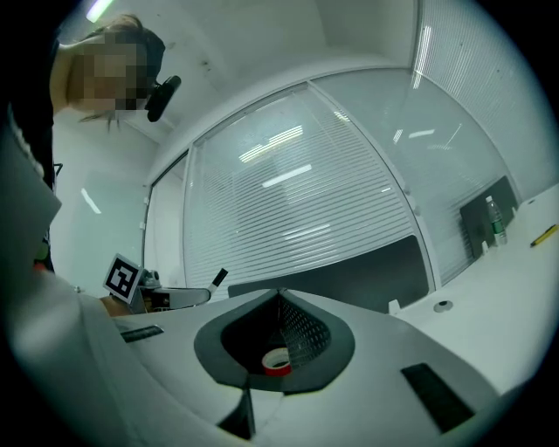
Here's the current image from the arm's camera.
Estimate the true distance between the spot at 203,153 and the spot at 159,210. My estimate is 892 millimeters.
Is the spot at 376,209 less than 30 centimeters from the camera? Nope.
